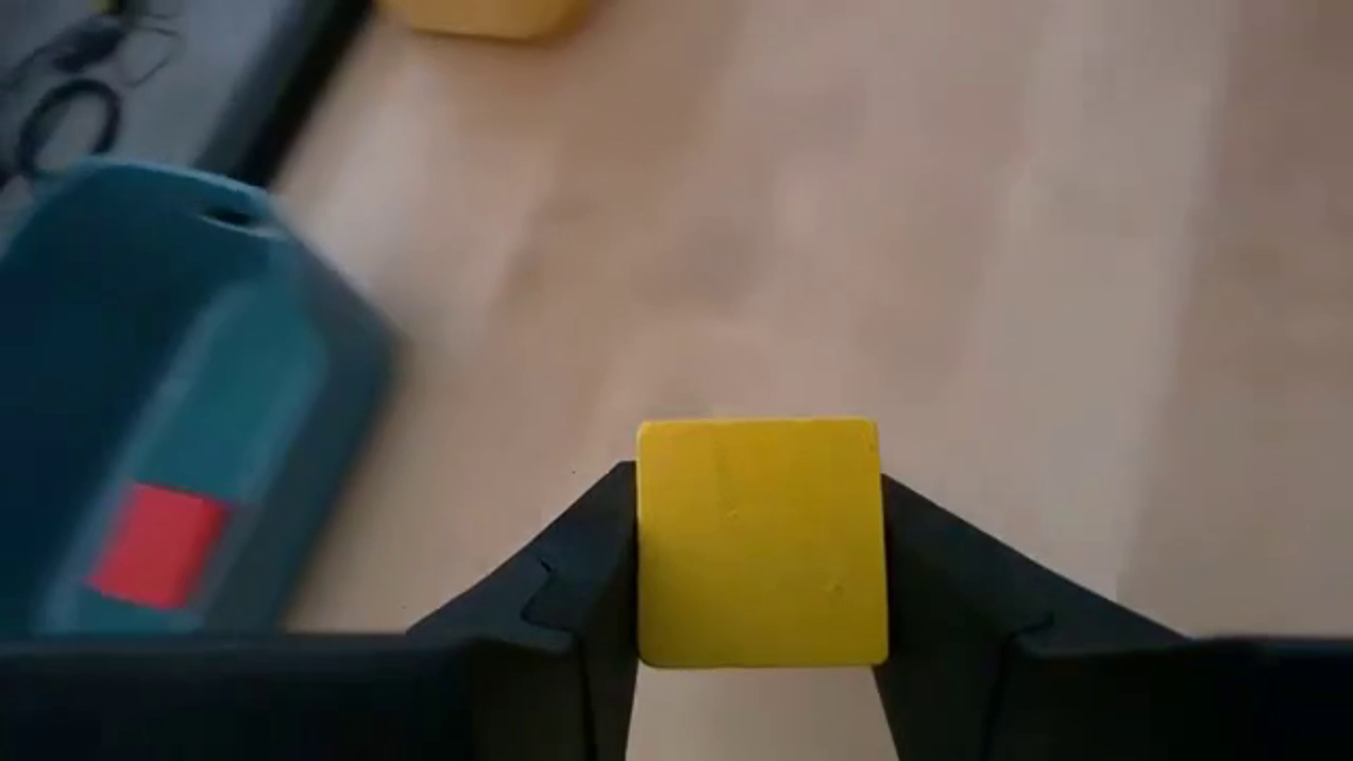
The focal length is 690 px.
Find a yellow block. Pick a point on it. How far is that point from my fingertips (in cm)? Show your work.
Where the fingertips would meet: at (745, 507), depth ≈ 11.0 cm
Yellow block: at (764, 563), depth ≈ 8.0 cm
Ahead = object depth − fingertip depth = 8.0 − 11.0 = -3.0 cm
Right of the fingertips ≈ -0.1 cm
Down from the fingertips ≈ 0.1 cm
Straight-line distance = √(ahead² + right² + down²) = √((-3.0)² + (-0.1)² + 0.1²) = 3.0 cm
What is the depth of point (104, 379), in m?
0.216
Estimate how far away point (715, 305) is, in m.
0.201
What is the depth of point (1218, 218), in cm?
17.7
